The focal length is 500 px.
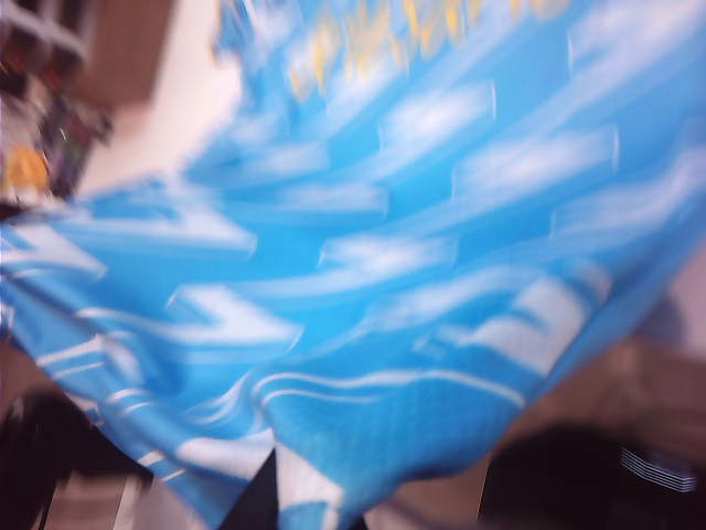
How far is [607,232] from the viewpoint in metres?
0.219

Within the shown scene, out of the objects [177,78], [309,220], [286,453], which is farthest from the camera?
[177,78]

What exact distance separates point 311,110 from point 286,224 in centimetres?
8.8

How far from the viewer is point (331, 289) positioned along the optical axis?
0.277 meters

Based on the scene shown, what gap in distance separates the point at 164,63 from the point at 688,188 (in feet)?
2.146

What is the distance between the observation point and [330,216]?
0.309 meters

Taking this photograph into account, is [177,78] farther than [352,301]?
Yes

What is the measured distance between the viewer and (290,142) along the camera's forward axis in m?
0.357

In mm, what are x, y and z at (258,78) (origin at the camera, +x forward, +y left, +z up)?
(393, 79, 144)

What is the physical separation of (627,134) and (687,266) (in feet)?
0.212

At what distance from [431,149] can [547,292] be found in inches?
4.52

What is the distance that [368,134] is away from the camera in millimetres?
315

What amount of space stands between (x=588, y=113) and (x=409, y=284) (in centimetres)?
11.7

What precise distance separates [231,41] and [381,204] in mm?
230

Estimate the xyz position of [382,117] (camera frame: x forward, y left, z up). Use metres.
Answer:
(0.312, -0.014, 0.090)

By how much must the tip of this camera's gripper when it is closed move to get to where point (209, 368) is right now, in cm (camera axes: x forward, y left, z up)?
(16.5, 6.9, -1.7)

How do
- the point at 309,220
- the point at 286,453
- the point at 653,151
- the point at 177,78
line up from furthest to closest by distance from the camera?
the point at 177,78
the point at 309,220
the point at 653,151
the point at 286,453

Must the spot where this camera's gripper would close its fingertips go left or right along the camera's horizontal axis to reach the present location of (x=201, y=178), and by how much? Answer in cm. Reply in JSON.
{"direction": "left", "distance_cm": 11.4}

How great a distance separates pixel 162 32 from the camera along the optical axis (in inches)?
27.45

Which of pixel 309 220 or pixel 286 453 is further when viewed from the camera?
pixel 309 220

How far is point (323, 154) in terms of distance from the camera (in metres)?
0.334

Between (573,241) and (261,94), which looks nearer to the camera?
(573,241)

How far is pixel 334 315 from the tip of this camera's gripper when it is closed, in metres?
0.166

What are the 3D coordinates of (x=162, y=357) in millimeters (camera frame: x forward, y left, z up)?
(270, 105, -50)

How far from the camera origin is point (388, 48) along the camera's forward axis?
31.8cm

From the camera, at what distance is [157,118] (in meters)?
0.657
